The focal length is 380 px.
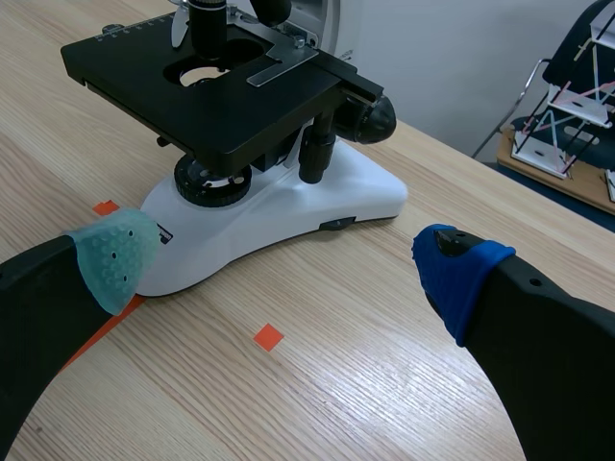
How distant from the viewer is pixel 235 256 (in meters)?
0.343

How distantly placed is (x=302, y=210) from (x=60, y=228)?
23.5 centimetres

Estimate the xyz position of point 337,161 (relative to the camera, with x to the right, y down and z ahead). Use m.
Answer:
(0.025, -0.070, 0.393)

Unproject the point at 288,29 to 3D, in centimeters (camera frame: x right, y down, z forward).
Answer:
(-1.9, -15.2, 28.5)

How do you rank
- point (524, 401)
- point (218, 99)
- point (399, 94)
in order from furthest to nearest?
1. point (399, 94)
2. point (218, 99)
3. point (524, 401)

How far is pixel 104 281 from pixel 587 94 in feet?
4.012

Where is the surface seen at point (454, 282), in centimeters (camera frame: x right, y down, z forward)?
(3.9, 1.5, 10.4)

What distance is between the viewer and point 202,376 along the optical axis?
0.977 feet

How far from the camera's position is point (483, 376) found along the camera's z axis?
33.9 centimetres

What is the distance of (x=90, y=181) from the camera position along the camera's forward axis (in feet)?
1.315

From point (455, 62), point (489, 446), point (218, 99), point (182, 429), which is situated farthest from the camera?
point (455, 62)

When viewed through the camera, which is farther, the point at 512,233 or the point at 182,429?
the point at 512,233

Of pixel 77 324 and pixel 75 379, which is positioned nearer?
pixel 77 324

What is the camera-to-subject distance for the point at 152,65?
0.759 feet

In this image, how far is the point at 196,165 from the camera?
1.037ft

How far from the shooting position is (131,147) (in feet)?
1.451

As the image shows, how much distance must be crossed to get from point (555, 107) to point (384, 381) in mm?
940

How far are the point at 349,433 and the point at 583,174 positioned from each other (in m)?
1.132

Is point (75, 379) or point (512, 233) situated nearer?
point (75, 379)

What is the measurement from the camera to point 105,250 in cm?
10.0

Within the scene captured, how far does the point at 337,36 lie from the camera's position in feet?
0.956

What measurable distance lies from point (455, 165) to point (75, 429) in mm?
508

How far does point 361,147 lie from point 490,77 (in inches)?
38.72
